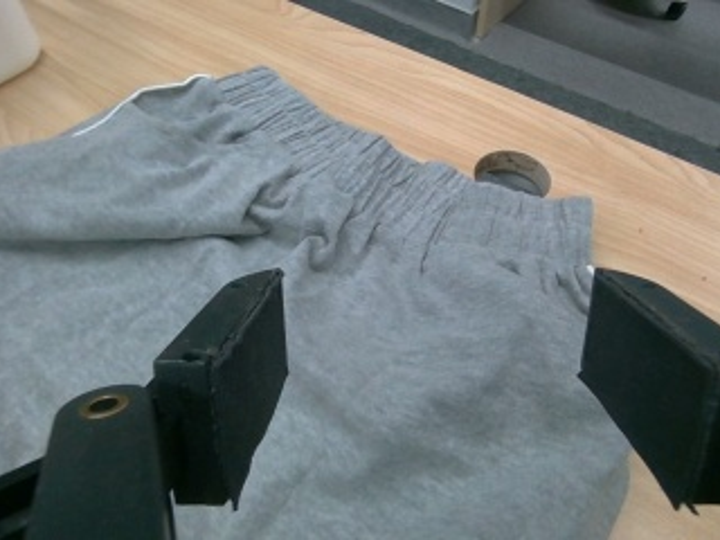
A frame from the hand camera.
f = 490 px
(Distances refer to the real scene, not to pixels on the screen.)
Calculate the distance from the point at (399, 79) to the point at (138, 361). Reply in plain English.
My estimate is 26.8cm.
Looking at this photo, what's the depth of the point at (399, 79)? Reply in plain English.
Maybe 37.4cm.
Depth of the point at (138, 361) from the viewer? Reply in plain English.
It's 24.7cm away.
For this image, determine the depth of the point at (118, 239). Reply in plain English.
About 27.2cm from the camera.
